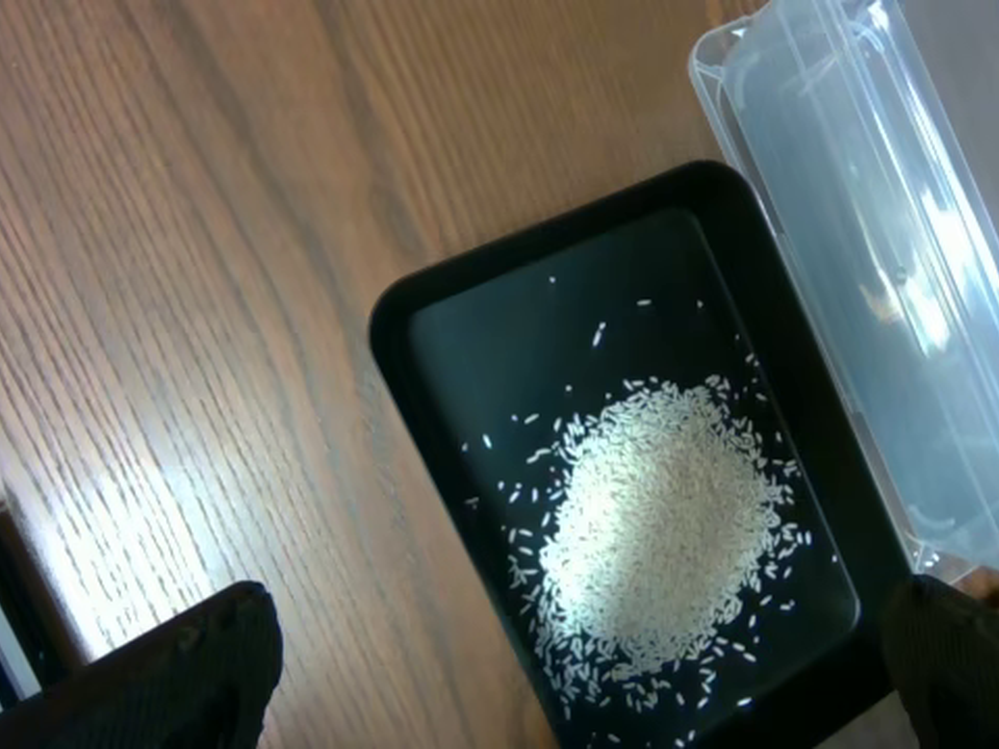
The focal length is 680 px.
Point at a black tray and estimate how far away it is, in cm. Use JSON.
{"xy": [481, 329], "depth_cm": 31.1}
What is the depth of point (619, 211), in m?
0.316
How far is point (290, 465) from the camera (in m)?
0.288
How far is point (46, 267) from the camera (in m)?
0.266
